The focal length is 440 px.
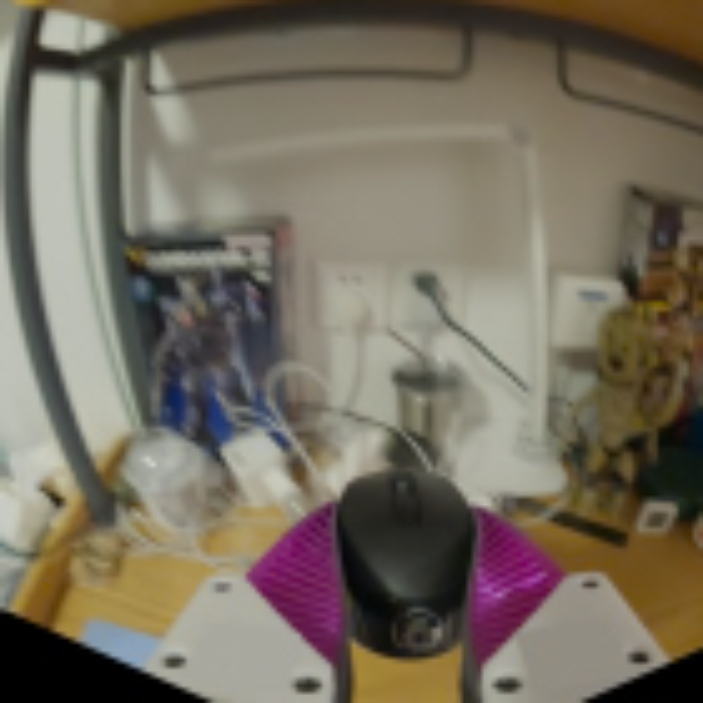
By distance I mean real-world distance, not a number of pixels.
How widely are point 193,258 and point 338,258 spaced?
172 millimetres

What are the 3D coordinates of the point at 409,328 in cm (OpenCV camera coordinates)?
(7.2, -2.8, 54.6)

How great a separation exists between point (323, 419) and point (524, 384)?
0.896ft

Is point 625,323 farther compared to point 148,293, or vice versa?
point 148,293

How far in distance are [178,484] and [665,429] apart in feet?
2.139

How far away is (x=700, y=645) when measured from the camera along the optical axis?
242 millimetres

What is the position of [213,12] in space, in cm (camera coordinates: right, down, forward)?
(-13.4, -29.7, 28.7)

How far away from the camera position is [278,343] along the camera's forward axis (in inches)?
19.20

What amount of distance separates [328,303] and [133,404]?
1.096 feet

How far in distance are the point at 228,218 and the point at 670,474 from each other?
64.6 centimetres

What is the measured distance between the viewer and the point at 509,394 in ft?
1.915

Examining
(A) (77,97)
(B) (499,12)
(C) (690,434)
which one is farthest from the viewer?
(C) (690,434)

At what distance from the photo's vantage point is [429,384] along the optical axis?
0.500 meters

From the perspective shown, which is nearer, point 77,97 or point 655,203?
point 655,203

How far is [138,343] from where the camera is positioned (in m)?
0.504

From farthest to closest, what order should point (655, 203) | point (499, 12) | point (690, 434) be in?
point (690, 434) > point (655, 203) > point (499, 12)

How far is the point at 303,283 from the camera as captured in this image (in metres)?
0.535

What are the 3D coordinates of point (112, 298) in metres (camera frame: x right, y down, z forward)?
(-0.312, -0.065, 0.508)

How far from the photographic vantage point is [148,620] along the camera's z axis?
341 mm

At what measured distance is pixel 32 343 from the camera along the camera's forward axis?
342 millimetres

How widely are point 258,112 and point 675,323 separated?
574 mm

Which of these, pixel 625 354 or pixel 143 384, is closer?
pixel 625 354

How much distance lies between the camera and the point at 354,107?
1.445 feet
